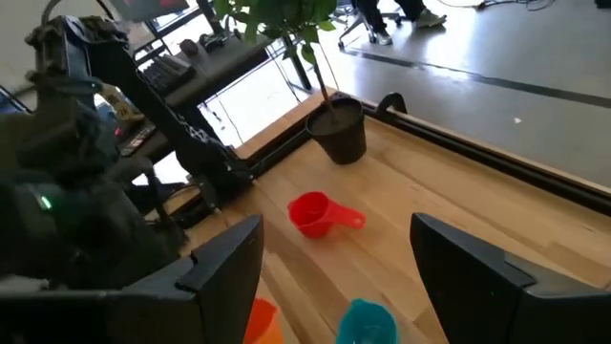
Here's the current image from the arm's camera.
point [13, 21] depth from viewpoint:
222 cm
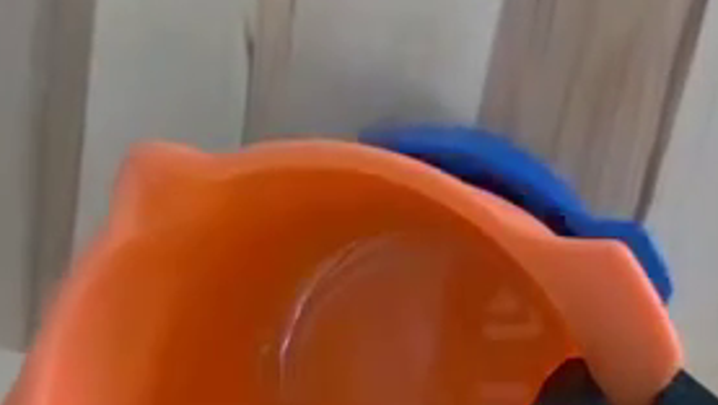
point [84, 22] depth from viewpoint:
21 cm
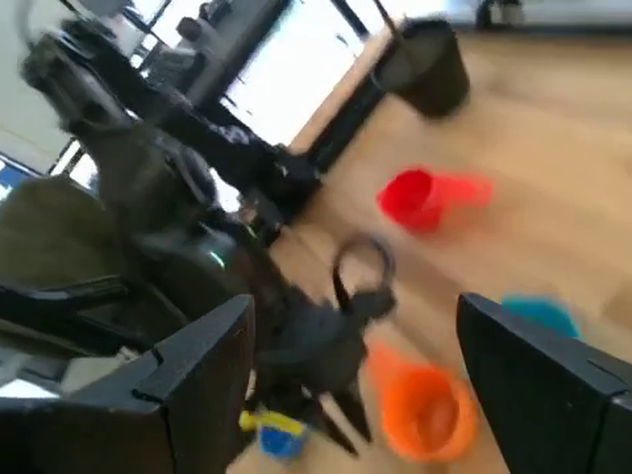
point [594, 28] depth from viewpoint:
49 cm
